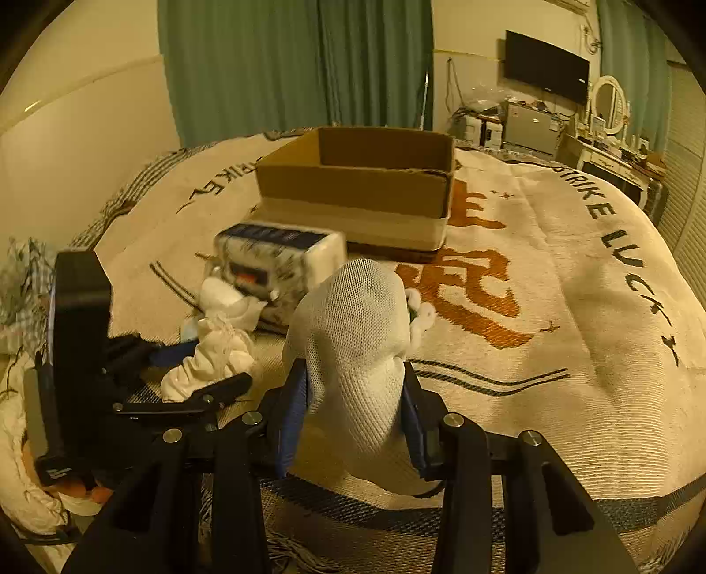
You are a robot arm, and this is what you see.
Input: What's the range from the camera to the woven bedspread at (552, 353)? No need to be exact.
Output: 19 centimetres.
Input: Pixel (427, 163): more than 20 centimetres from the lens or not? Return a boolean.
Output: True
Input: What's the distance to pixel (567, 410) from the camera position? No need to be exact.
Output: 13 centimetres.
Input: From the camera's point of view, is the white knit sock at (353, 349) or pixel (212, 280) farther away?
Output: Pixel (212, 280).
Input: Distance of the brown cardboard box at (358, 194) from the lens? No need to be exact.
Output: 26 centimetres.
Input: depth from camera for pixel (172, 304)
No need to be exact.
Output: 25 centimetres.
